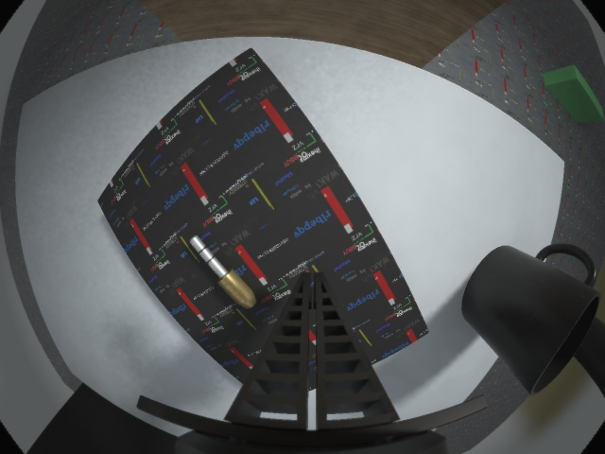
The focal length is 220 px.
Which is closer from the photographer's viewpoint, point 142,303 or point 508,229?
point 508,229

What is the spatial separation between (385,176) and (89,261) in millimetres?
298

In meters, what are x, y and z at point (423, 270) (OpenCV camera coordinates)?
(0.095, 0.034, 0.154)

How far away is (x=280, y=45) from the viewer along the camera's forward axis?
0.119 meters

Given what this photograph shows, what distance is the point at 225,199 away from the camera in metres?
0.123

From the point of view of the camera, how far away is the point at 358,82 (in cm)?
12.5

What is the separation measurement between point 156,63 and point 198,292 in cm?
18.5

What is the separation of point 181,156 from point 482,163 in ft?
0.716

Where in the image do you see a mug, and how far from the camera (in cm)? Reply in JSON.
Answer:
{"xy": [518, 305], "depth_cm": 9.5}

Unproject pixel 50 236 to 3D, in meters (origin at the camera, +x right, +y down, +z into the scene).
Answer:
(-0.337, 0.013, 0.159)

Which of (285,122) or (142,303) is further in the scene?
(142,303)

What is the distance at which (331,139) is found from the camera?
5.30 inches

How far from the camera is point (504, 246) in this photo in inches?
5.74

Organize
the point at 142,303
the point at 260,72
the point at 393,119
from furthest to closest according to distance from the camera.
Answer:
the point at 142,303 > the point at 393,119 > the point at 260,72

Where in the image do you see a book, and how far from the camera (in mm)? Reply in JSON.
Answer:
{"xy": [253, 221], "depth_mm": 126}

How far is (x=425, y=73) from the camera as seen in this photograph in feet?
0.392

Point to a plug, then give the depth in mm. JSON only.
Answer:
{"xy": [227, 278], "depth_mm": 122}

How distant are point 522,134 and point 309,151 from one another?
0.681 ft

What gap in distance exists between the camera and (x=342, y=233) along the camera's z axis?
0.126 metres

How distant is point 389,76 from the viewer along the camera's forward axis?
0.401 ft
